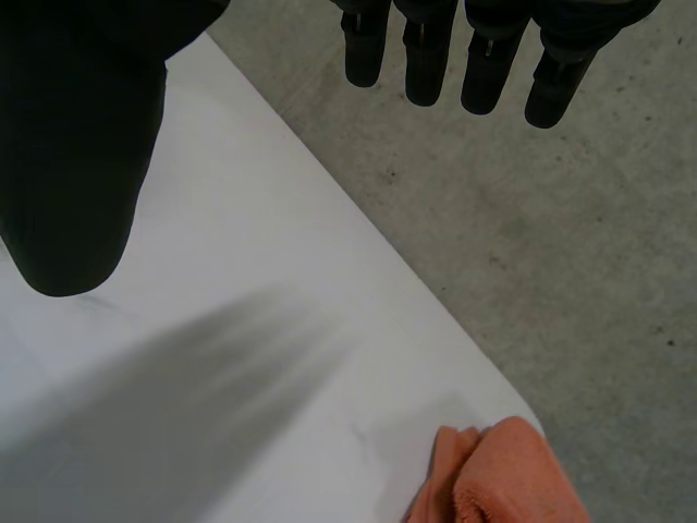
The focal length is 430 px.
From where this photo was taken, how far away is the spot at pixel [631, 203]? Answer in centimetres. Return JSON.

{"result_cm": 56.1}

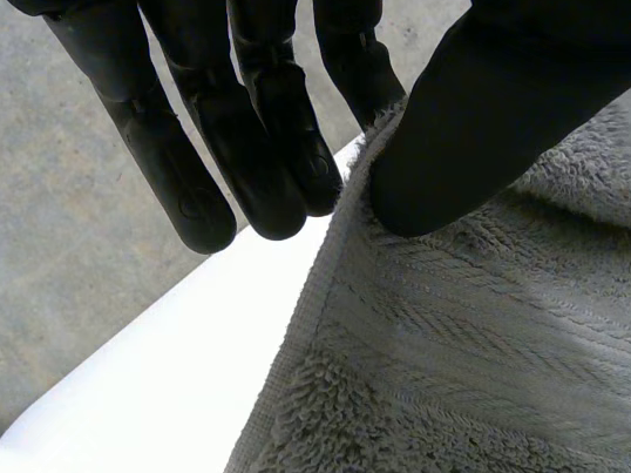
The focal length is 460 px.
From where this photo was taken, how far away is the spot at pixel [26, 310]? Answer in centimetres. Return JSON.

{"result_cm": 56.1}

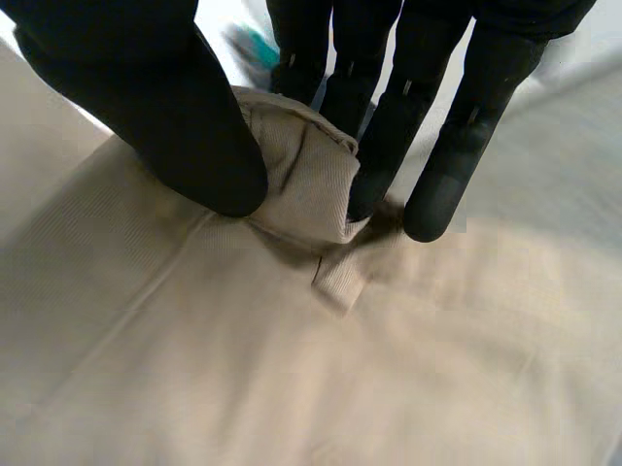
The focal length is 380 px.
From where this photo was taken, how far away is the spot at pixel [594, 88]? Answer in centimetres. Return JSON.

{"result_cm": 75.6}

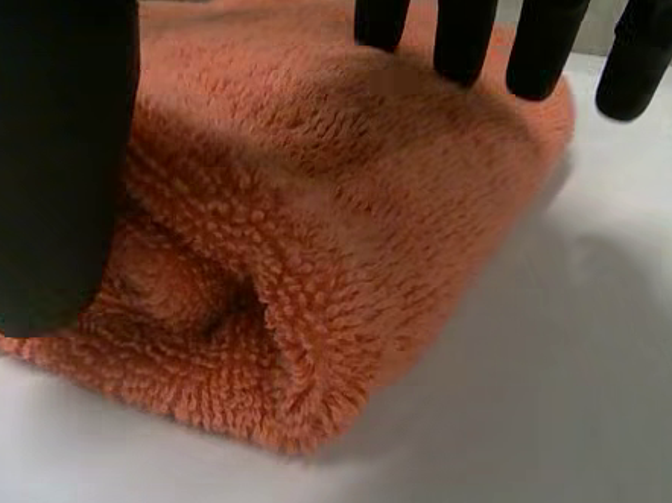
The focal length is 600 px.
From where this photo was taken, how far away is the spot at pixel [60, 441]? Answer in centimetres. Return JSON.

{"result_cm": 22.4}

